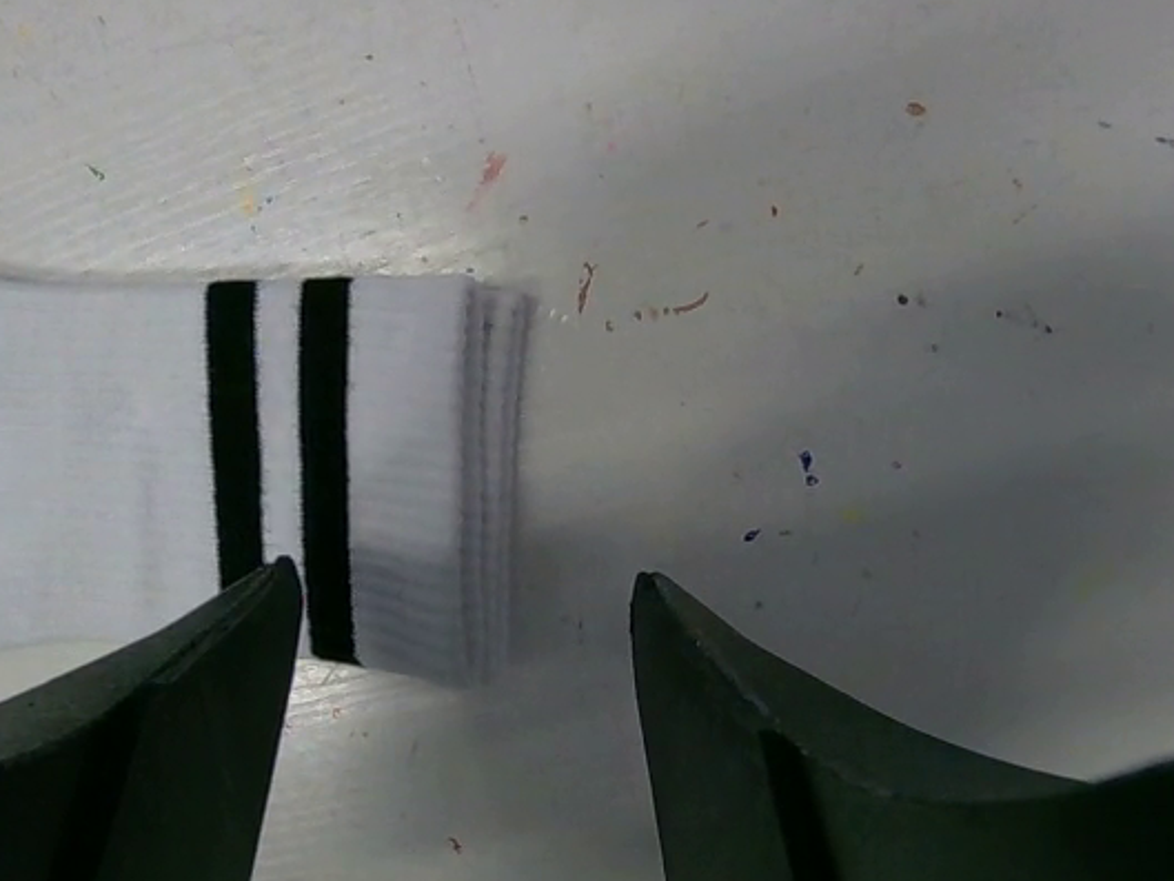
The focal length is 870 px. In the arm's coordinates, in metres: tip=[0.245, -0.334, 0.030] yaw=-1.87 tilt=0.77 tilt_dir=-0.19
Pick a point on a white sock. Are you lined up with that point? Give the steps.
White sock: at (36, 462)
Spot straight below the gripper: (478, 565)
Offset right in the picture ≈ -0.094 m
Offset up in the picture ≈ 0.018 m
Picture right, in the arm's axes = (cos(yaw), sin(yaw)) = (cos(-1.87), sin(-1.87)) = (-0.295, -0.956)
Picture up, in the arm's axes = (-sin(yaw), cos(yaw)) = (0.956, -0.295)
Move = offset right × picture right + offset up × picture up = -0.094 × (-0.295, -0.956) + 0.018 × (0.956, -0.295) = (0.045, 0.085) m
New position = tip + move = (0.245, -0.334) + (0.045, 0.085) = (0.290, -0.249) m
Length of the move = √(0.045² + 0.085²) = 0.096 m
Lined up (within 0.02 m)? 0.096 ≥ 0.02, so no
